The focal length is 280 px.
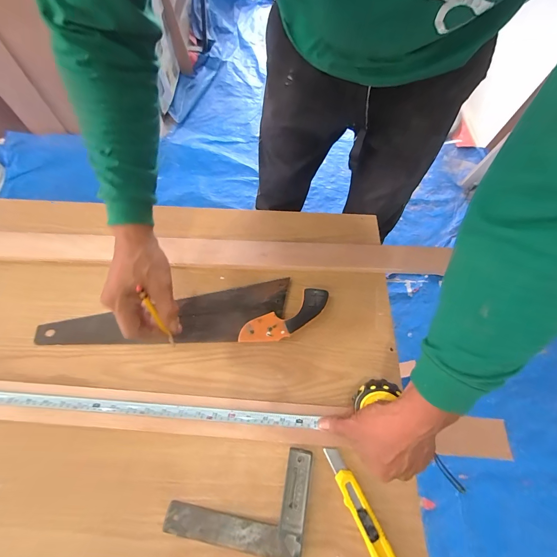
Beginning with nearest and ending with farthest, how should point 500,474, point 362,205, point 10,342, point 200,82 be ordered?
point 10,342 < point 362,205 < point 500,474 < point 200,82

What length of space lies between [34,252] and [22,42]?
3.856 ft

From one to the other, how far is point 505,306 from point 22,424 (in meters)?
0.62

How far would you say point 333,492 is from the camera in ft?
1.30

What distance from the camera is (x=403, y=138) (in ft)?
1.73

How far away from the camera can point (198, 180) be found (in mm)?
1497

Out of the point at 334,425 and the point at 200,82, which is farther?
the point at 200,82

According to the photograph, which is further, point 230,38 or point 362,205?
point 230,38

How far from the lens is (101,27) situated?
0.930 ft

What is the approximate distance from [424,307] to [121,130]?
3.988 ft

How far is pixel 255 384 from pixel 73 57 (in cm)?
47.6

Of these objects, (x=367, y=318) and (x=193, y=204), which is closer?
(x=367, y=318)

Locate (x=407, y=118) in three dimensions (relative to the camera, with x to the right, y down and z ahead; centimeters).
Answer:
(23.0, -28.6, 50.1)

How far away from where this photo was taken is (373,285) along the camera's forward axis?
544 mm

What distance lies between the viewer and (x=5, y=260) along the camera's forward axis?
1.713ft

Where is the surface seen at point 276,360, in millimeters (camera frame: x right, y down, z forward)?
(-3, 139, 475)

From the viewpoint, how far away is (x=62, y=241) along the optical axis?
1.785ft

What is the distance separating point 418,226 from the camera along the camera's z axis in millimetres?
1405

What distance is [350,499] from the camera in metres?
0.39

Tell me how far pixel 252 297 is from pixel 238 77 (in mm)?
1934

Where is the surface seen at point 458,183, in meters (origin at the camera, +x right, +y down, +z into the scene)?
(1.008, -0.535, 1.579)

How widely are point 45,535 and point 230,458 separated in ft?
0.84

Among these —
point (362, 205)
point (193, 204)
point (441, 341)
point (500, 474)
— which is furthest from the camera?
point (193, 204)
